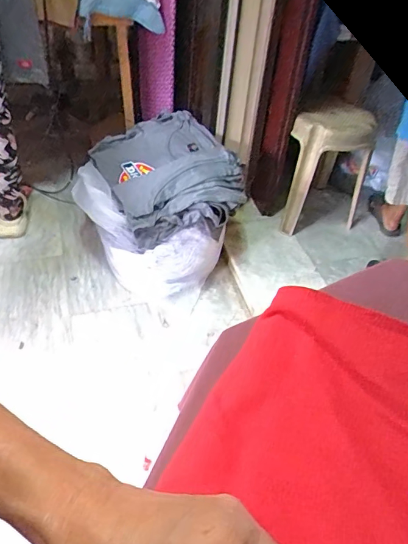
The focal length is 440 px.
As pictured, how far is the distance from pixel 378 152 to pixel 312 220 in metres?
0.395

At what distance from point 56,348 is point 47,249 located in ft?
1.401

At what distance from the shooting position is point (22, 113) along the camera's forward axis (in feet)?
6.769

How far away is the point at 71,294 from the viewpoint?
151.5 centimetres

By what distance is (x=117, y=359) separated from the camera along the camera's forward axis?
1397mm

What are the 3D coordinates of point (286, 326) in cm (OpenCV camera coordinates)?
(7.0, 4.6, 37.1)

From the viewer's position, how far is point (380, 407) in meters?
0.310

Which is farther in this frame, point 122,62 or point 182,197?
point 122,62

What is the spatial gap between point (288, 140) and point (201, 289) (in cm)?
66.9

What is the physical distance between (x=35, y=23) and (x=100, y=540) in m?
1.547

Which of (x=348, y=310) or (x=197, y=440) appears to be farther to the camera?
(x=348, y=310)

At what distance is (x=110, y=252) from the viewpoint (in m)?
1.532

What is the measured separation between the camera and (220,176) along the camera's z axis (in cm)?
141.5

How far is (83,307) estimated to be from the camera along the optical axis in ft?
4.866

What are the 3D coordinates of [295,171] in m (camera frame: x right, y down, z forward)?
(0.354, -0.389, 1.687)

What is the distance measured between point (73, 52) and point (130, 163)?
3.863ft

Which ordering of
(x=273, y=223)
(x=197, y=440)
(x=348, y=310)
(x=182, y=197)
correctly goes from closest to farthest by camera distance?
(x=197, y=440) → (x=348, y=310) → (x=182, y=197) → (x=273, y=223)

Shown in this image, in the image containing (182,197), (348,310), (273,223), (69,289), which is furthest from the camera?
(273,223)

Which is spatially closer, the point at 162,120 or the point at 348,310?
the point at 348,310

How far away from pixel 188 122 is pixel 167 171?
0.958 ft

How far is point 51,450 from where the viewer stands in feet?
0.818

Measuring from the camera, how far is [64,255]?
5.386 ft

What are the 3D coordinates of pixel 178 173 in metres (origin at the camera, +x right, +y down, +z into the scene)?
(-0.083, -0.317, 1.401)
